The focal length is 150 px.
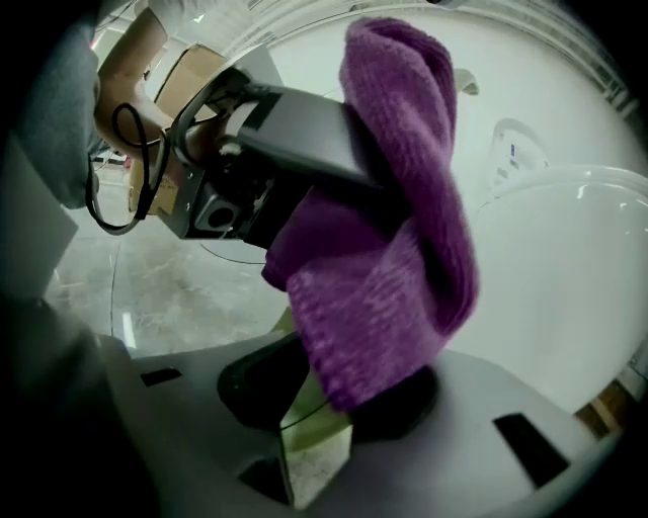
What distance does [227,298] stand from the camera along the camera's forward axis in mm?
331

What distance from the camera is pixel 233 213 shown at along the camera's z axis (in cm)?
11.7

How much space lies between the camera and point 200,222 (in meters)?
0.102

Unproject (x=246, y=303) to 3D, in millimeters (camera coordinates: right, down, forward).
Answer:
(-192, 116, 337)

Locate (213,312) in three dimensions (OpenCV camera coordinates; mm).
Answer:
(-277, 140, 313)

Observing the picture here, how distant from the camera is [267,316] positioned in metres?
0.335

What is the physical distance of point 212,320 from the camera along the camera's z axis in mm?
306

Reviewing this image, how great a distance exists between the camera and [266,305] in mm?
343

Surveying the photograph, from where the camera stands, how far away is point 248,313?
33.1 centimetres

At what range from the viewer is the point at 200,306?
0.310 metres

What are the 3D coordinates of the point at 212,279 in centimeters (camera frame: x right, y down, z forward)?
(-29.2, 6.3, 33.8)

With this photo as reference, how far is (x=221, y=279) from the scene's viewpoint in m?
0.344
